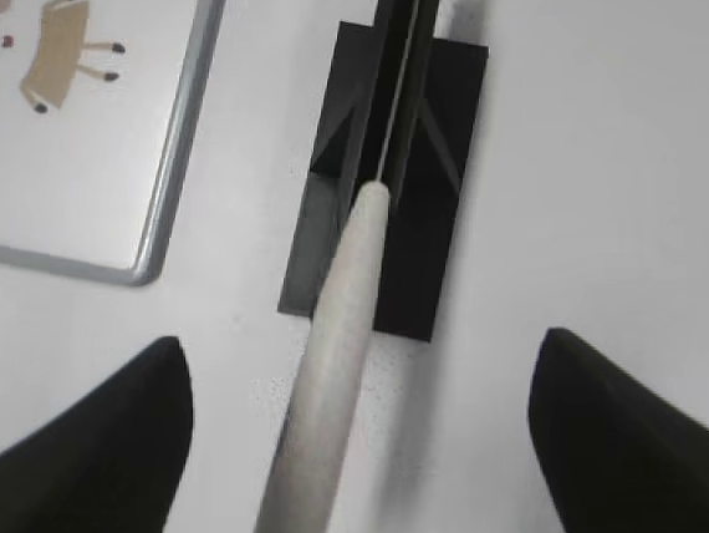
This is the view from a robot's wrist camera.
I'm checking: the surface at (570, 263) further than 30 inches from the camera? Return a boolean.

false

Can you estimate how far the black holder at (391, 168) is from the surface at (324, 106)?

Roughly 5.7 inches in a straight line.

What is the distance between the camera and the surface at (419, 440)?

The depth is 12.0 inches.

